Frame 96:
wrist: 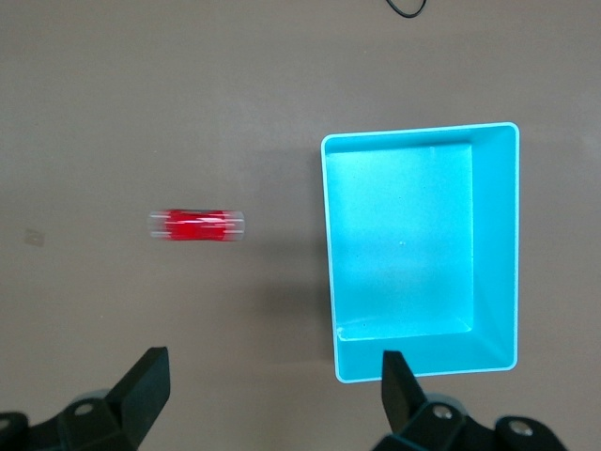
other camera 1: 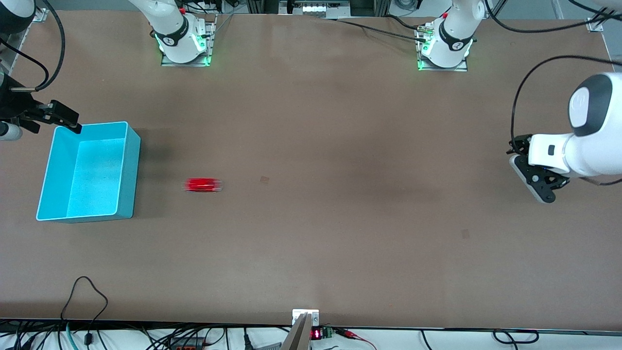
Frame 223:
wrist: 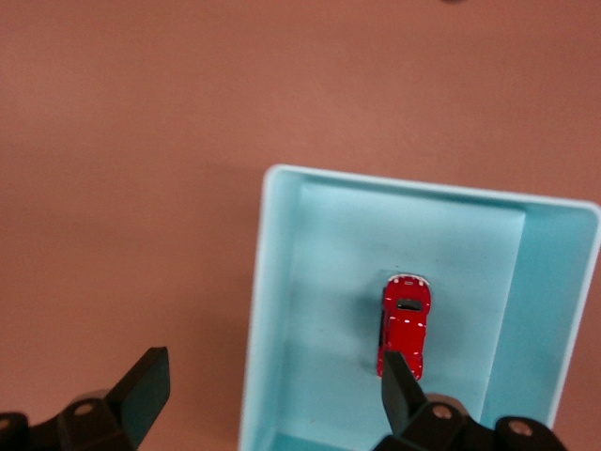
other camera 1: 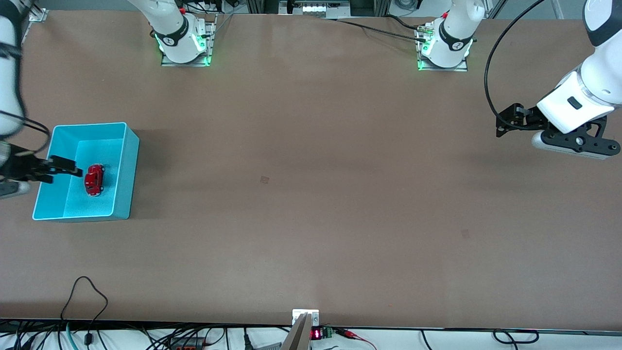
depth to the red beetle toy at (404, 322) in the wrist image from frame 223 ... 34.4 centimeters.
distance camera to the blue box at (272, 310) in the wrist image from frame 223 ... 35.3 centimeters.
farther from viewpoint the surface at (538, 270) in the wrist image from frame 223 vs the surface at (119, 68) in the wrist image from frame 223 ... The surface at (119, 68) in the wrist image from frame 223.
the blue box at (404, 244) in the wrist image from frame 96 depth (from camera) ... 55.0 centimeters.
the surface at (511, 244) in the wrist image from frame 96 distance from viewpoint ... 46.3 centimeters.
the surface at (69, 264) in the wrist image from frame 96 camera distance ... 55.1 centimeters.
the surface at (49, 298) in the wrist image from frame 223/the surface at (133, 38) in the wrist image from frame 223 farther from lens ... The surface at (49, 298) in the wrist image from frame 223.
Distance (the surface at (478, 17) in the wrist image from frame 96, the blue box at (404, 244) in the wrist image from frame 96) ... 34.0 centimeters.
